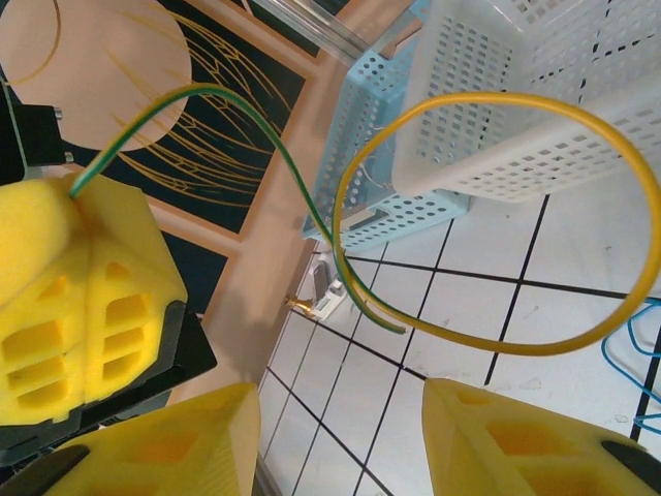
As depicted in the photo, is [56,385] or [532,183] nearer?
[56,385]

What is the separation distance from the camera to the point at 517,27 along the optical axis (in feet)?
1.311

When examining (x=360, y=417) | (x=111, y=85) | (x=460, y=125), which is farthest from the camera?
(x=111, y=85)

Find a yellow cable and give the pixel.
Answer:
(496, 97)

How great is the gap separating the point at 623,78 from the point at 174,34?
0.616m

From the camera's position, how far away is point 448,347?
35.2 cm

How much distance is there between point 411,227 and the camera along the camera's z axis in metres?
0.443

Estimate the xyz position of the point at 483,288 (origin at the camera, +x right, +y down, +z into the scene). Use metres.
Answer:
(0.130, 0.031, 0.344)

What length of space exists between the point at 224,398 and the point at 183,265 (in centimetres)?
62.9

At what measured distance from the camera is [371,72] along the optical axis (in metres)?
0.602

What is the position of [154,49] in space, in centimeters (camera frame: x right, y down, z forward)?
(-27.5, -31.7, 63.2)

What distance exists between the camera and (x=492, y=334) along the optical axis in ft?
1.048

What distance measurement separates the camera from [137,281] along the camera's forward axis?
0.297ft

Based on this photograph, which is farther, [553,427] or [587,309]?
[587,309]

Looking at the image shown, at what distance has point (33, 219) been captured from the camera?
74 mm

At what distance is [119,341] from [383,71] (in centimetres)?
58.7

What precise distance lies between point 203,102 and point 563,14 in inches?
20.33

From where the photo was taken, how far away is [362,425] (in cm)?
40.9
